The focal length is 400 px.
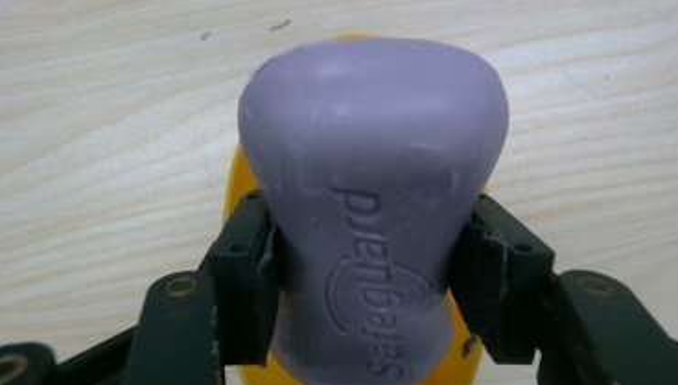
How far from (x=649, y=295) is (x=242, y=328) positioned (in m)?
0.180

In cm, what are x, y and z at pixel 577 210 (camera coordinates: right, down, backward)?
(10.2, 0.8, -17.3)

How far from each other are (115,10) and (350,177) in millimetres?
170

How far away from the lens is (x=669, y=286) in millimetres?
172

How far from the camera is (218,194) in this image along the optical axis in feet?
0.566

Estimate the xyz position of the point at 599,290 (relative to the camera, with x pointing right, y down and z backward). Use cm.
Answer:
(4.3, 1.6, -6.7)

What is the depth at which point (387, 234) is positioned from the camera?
0.075 meters

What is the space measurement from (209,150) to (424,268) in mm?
124

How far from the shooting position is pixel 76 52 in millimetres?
175

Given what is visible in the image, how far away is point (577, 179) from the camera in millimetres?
173

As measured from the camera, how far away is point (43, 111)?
0.174 m

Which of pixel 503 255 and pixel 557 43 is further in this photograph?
pixel 557 43

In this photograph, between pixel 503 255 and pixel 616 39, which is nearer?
pixel 503 255

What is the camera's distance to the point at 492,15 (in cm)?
17.7

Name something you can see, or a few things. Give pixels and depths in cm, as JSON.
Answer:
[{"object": "purple soap bar", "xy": [373, 209], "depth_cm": 7.2}]

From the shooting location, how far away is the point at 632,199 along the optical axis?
6.82 inches

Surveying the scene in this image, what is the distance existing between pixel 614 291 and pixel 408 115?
44mm
